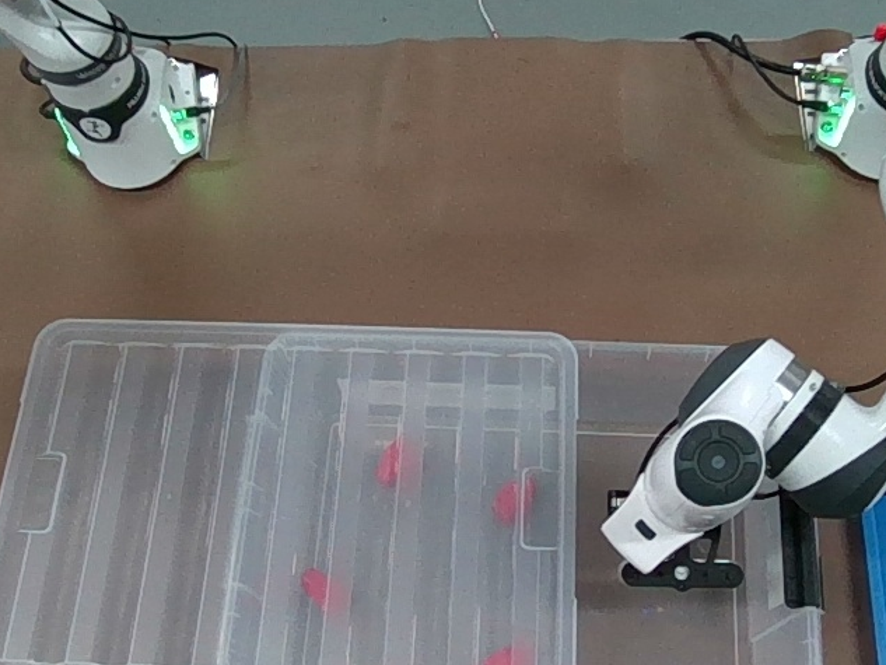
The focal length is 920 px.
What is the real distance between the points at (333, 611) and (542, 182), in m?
0.698
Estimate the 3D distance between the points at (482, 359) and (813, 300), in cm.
50.5
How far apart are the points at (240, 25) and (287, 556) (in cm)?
205.9
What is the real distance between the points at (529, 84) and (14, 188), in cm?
75.0
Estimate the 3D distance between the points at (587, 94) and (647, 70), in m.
0.105
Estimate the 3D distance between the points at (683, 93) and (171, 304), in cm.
79.1
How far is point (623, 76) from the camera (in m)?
1.350
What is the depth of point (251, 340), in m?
0.993
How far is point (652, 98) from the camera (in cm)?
134.3
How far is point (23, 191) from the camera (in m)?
1.305
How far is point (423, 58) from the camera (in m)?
1.369
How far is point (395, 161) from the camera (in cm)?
130.2
